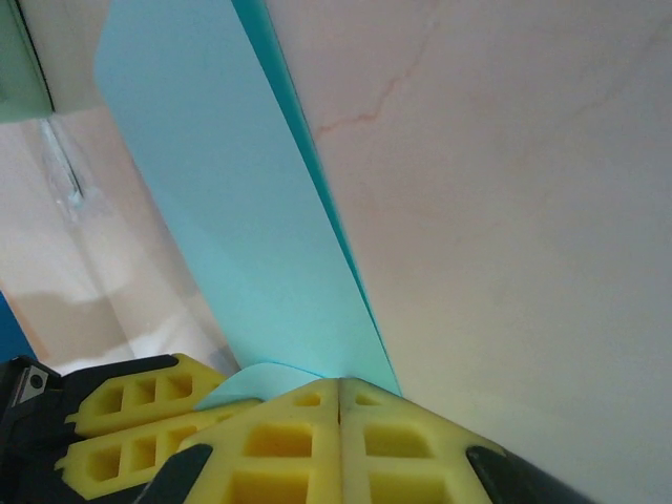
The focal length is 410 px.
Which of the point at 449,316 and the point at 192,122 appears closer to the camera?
the point at 449,316

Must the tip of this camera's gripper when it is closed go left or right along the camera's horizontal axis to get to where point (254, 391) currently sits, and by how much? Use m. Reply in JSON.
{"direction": "left", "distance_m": 0.027}

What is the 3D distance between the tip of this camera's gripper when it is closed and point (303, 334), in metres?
0.018

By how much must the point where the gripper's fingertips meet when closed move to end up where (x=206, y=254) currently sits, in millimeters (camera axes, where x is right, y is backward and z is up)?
(-44, -44, 33)

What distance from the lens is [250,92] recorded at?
0.077 metres

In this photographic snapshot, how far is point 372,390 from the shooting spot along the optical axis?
84mm

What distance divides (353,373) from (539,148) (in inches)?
2.49

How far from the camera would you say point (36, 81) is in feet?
0.944

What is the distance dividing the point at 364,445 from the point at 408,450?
0.043 feet

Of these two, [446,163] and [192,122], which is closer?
[446,163]

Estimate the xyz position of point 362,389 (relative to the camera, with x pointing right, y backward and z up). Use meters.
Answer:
(0.006, -0.084, -0.028)

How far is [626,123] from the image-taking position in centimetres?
3.5

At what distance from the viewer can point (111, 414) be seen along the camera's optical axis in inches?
5.61

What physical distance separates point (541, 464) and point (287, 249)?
0.198ft

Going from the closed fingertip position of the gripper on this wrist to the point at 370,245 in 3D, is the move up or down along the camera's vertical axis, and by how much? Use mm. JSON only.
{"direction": "up", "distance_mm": 35}

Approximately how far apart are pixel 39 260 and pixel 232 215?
0.703 meters

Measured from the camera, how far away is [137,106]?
12.8cm

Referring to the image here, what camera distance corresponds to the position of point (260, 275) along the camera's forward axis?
4.27 inches

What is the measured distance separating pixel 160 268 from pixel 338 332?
167 mm

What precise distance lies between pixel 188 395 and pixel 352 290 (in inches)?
4.28

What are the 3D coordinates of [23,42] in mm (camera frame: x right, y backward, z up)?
(-202, -266, 136)

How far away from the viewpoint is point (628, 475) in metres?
0.047

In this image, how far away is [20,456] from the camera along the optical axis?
0.134 m

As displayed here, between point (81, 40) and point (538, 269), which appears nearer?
point (538, 269)

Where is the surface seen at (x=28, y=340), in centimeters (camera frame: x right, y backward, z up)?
(-48.3, -64.6, -14.0)

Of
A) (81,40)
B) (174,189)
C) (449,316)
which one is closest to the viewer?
(449,316)

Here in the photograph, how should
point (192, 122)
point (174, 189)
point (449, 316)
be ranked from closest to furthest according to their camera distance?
point (449, 316) → point (192, 122) → point (174, 189)
